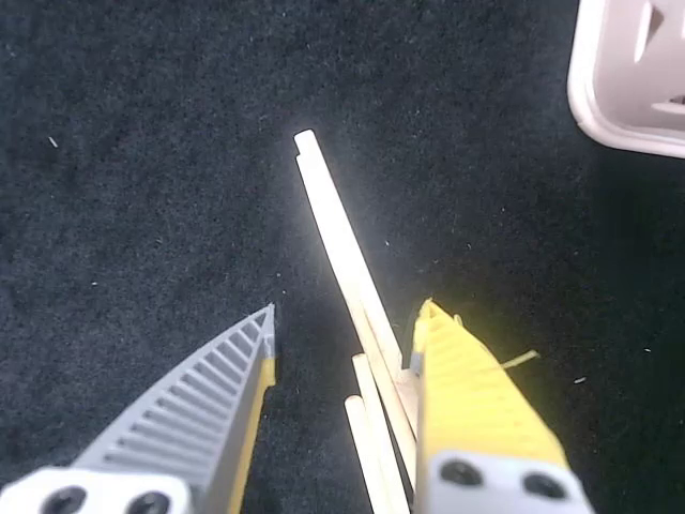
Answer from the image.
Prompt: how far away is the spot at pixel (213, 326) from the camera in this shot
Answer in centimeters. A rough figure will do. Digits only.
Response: 15

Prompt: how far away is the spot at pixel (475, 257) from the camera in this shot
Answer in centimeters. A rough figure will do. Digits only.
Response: 16

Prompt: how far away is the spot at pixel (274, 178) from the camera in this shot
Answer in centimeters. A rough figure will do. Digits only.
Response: 15

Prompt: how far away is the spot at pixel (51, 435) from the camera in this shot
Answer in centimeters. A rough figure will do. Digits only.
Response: 15

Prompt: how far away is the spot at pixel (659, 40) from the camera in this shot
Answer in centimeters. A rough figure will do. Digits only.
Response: 12

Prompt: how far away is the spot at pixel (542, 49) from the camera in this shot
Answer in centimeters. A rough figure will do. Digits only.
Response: 15

